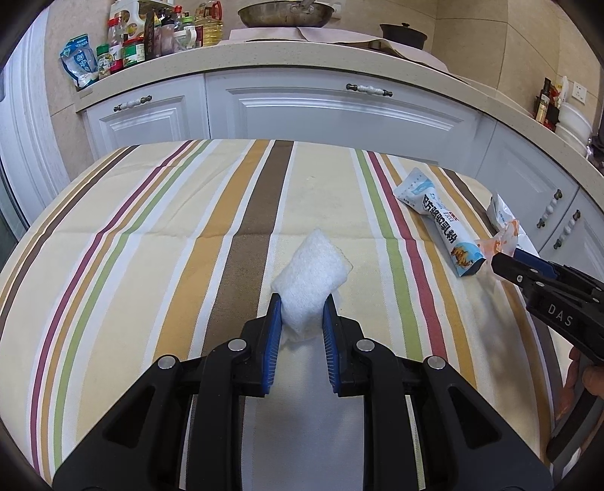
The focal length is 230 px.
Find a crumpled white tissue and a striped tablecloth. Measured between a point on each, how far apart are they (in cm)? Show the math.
Crumpled white tissue: pixel (310, 272), depth ≈ 11.7 cm
Striped tablecloth: pixel (150, 226), depth ≈ 18.9 cm
Offset in the image plane ≈ 15.3 cm
Depth offset = 18.9 - 11.7 = 7.2 cm
Straight-line distance = sqrt(offset in the image plane^2 + depth offset^2) = sqrt(15.3^2 + 7.2^2) = 16.9 cm
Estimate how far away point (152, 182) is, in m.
0.24
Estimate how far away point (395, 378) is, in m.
0.06
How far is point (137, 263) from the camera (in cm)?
15.8
